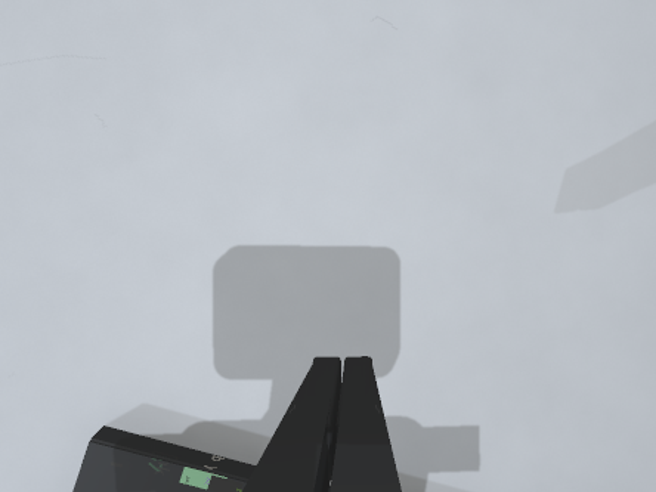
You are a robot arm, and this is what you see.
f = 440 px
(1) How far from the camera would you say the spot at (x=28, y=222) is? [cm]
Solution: Looks like 18.6 cm.
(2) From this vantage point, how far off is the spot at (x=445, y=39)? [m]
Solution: The depth is 0.181 m.
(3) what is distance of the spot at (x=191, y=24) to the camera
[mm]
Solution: Approximately 180 mm.
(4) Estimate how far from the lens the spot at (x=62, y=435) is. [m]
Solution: Roughly 0.193 m.
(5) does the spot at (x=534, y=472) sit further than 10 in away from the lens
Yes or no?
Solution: No
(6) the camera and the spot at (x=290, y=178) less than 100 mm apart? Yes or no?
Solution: No
